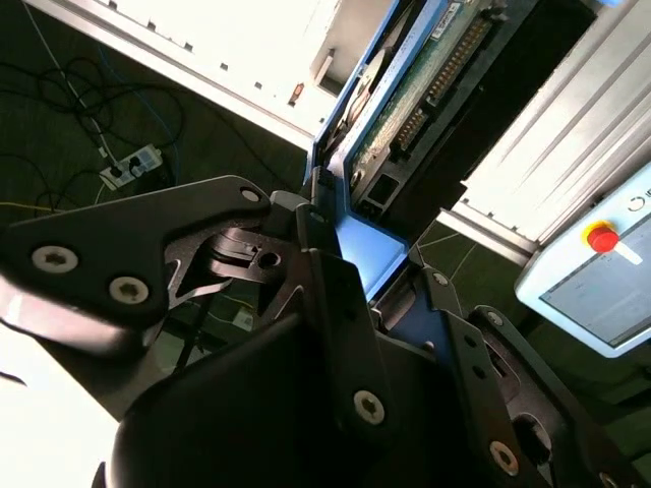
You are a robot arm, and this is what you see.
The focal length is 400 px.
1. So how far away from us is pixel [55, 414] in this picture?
about 2.7 in
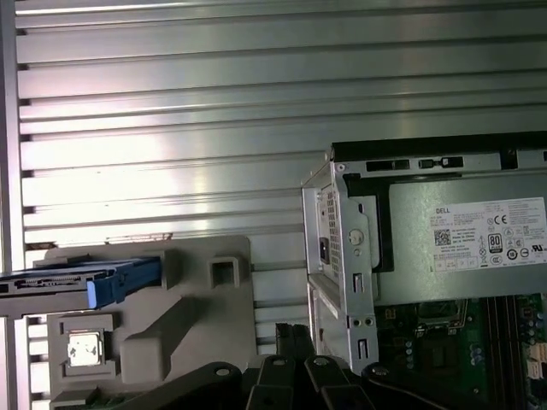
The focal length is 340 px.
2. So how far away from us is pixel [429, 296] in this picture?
about 8.3 in
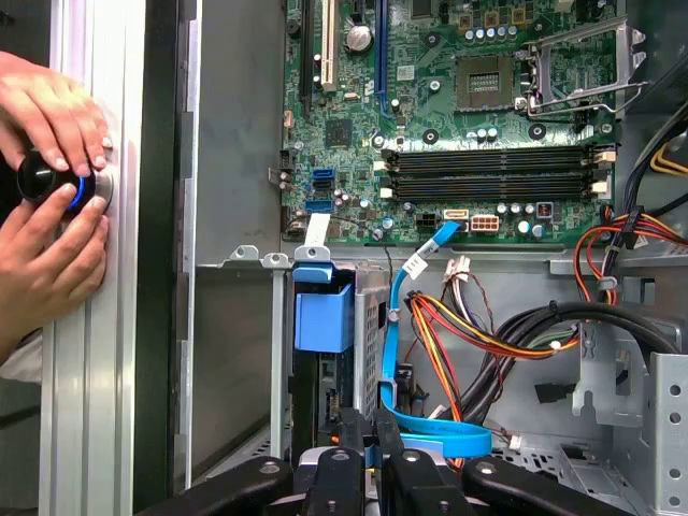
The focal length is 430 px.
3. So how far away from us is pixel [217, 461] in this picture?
about 9.9 in
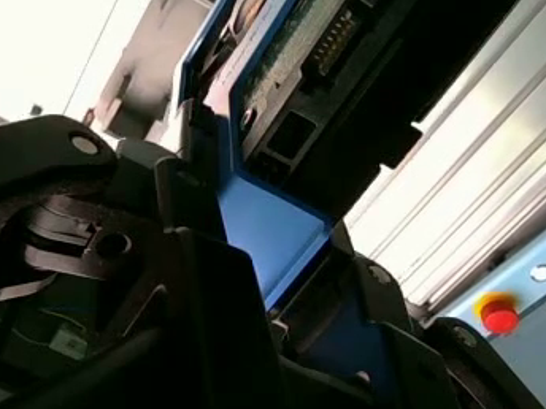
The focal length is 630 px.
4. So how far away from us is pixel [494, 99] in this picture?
about 19.8 in
